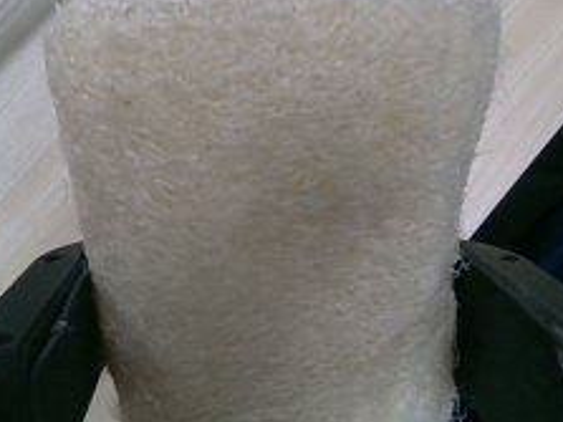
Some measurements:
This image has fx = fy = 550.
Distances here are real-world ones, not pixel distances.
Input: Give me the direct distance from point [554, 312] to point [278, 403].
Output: Estimated: 1.5in.
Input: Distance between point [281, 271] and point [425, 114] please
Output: About 1.0in, straight-line.
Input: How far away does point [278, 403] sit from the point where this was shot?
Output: The camera is 3.0in from point [278, 403].
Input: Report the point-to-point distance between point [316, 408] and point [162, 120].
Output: Approximately 1.8in.
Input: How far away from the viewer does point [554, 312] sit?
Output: It's 3.0in away.
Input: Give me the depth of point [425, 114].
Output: Close to 2.6in.
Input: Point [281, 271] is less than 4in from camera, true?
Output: Yes.
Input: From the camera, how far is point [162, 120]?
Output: The camera is 2.4in from point [162, 120].
